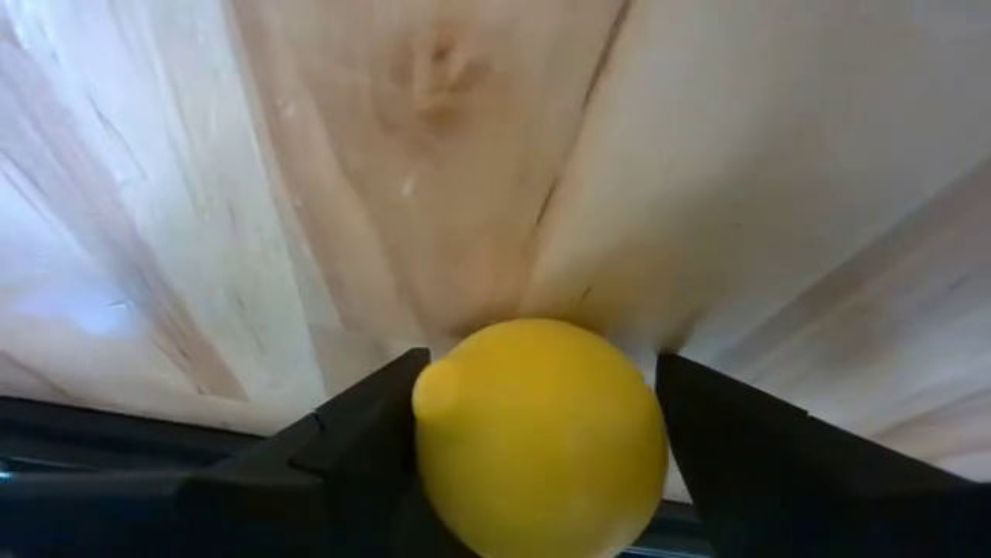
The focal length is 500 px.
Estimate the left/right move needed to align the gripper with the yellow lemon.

Left by 4 mm.

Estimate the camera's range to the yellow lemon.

77 mm.

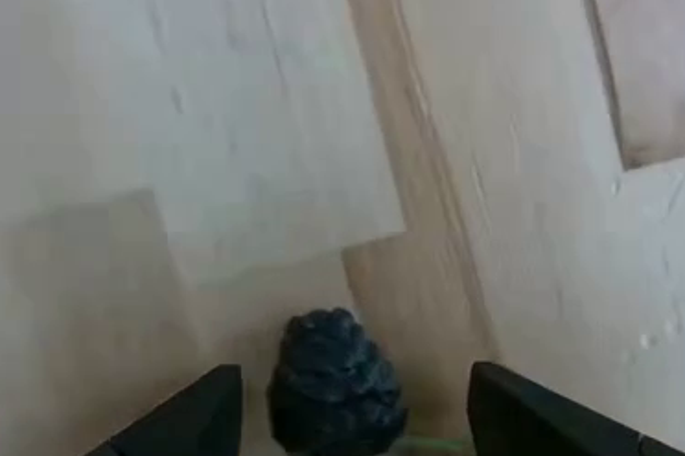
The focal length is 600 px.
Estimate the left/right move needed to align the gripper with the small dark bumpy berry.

Left by 6 mm.

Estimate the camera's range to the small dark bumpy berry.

100 mm.

